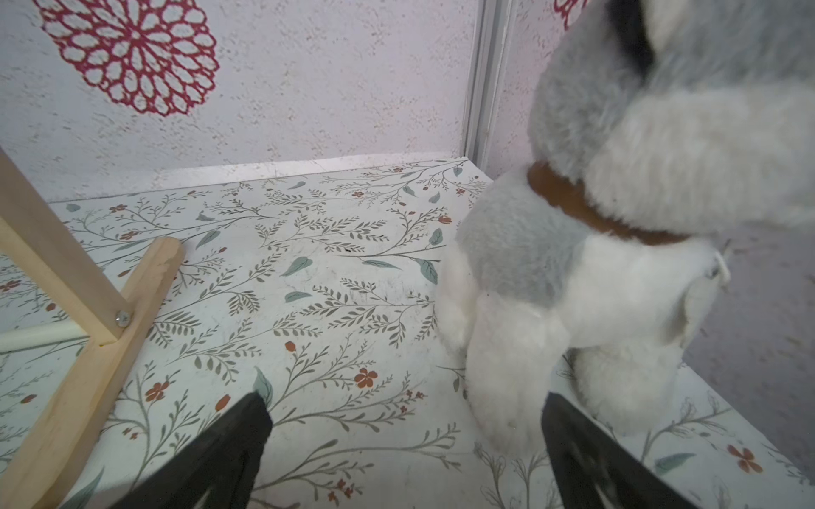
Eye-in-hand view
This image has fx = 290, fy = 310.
<question>How should the TCP move, along its own three axes, to reach the husky plush at <672, 122>?</question>
<answer>right 0.080 m; up 0.081 m; forward 0.031 m</answer>
